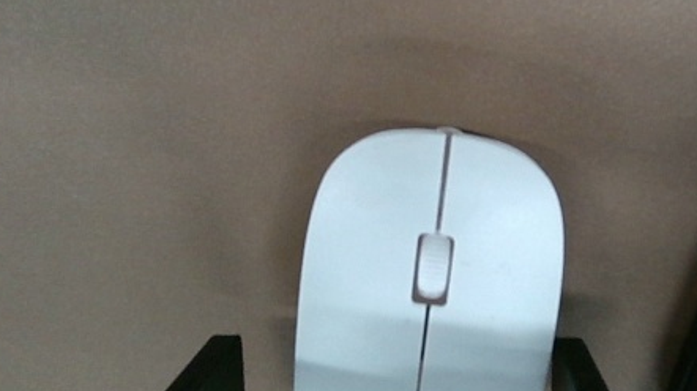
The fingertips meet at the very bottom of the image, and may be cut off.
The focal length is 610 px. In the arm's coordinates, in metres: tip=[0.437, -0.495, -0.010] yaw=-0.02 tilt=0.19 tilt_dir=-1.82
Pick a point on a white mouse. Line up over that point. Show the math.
White mouse: pixel (428, 317)
Going straight down, the gripper lands at: (397, 382)
Offset right in the image ≈ 0.010 m
Offset up in the image ≈ 0.035 m
Image right, in the arm's axes = (cos(yaw), sin(yaw)) = (cos(-0.02), sin(-0.02)) = (1.000, -0.020)
Image up, in the arm's axes = (-sin(yaw), cos(yaw)) = (0.020, 1.000)
Move = offset right × image right + offset up × image up = 0.010 × (1.000, -0.020) + 0.035 × (0.020, 1.000) = (0.011, 0.035) m
Target = tip + move = (0.437, -0.495) + (0.011, 0.035) = (0.448, -0.460) m
Length of the move = √(0.011² + 0.035²) = 0.037 m
Lined up already (within 0.02 m)? 0.037 ≥ 0.02, so no
